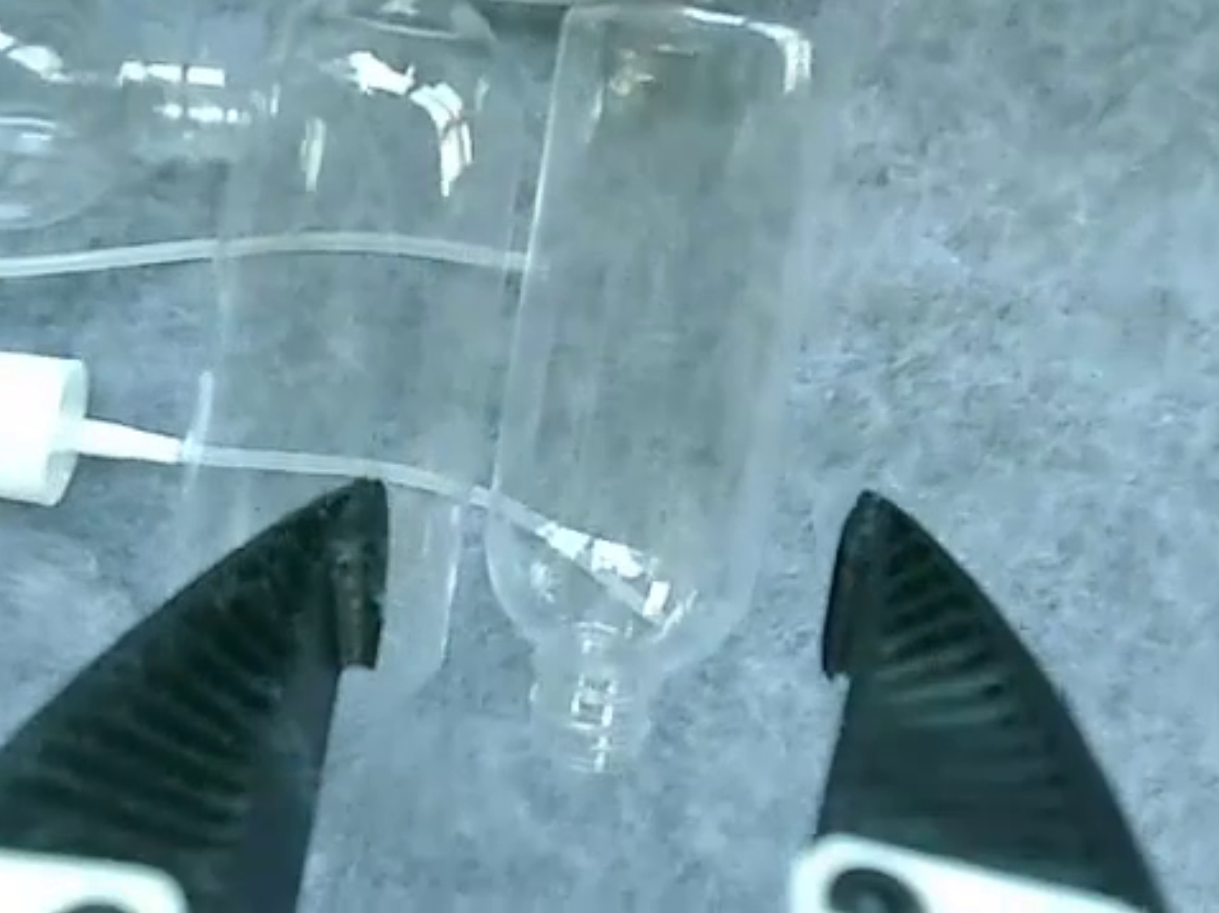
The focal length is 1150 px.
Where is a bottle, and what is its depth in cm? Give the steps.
Position in the image: (661, 289)
Edge pixels: (591, 770), (701, 10)
Size in pixels = √((701 - 591)² + (770 - 10)²) = 768 px
Real size ≈ 13.1 cm
Depth = focal length · real size / size in pixels = 1150 · 13.1 / 768 = 19.6 cm
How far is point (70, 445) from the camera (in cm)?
19.0
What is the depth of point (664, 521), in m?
0.197
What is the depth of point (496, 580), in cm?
19.8
